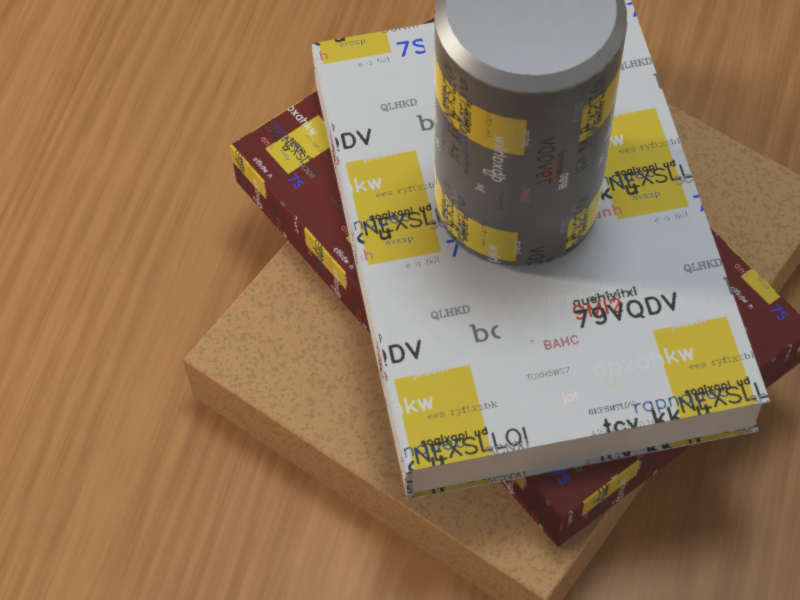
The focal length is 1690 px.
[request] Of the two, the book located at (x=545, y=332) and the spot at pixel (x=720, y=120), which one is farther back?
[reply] spot at pixel (x=720, y=120)
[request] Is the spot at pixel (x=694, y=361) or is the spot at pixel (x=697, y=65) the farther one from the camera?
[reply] spot at pixel (x=697, y=65)
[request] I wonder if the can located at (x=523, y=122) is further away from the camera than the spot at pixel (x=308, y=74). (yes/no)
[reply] no
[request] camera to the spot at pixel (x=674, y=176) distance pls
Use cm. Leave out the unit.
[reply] 68.6
